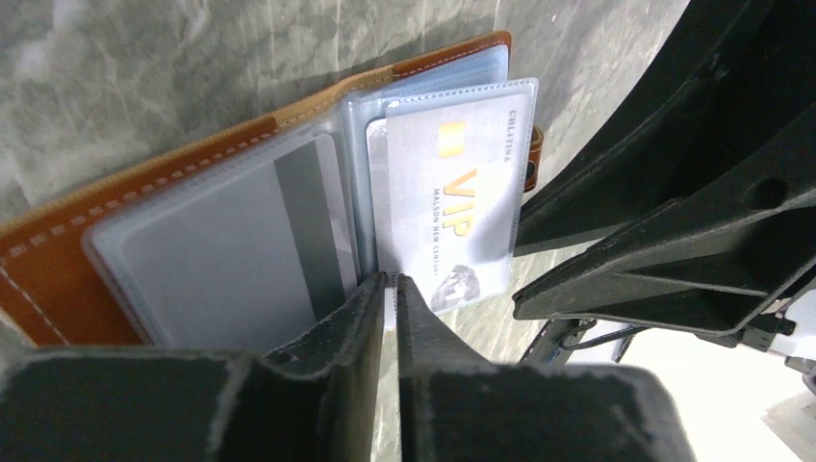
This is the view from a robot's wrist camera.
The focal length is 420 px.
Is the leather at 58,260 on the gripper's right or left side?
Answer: To center on the leather at 58,260, the arm must translate left.
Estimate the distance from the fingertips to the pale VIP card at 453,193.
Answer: The Euclidean distance from the gripper fingertips to the pale VIP card at 453,193 is 39 mm.
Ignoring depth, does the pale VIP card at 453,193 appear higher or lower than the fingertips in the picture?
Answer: In the picture, the pale VIP card at 453,193 appears higher than the fingertips.
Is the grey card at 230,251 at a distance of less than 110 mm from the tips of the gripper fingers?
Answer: yes
